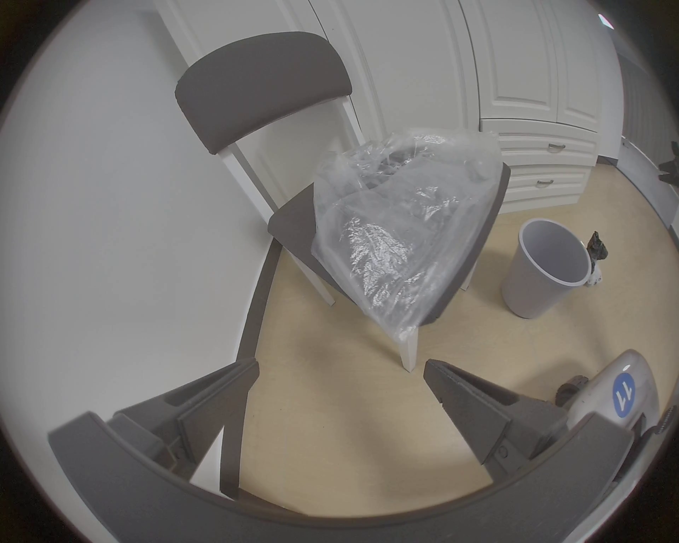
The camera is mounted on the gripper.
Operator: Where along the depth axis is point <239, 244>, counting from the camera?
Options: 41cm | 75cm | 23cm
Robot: 75cm
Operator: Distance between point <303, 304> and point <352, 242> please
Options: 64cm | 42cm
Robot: 64cm
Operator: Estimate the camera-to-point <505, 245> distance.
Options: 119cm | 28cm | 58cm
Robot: 58cm
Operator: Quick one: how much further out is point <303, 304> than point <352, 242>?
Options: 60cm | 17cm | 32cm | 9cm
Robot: 60cm
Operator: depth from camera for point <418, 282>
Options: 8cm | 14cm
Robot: 14cm
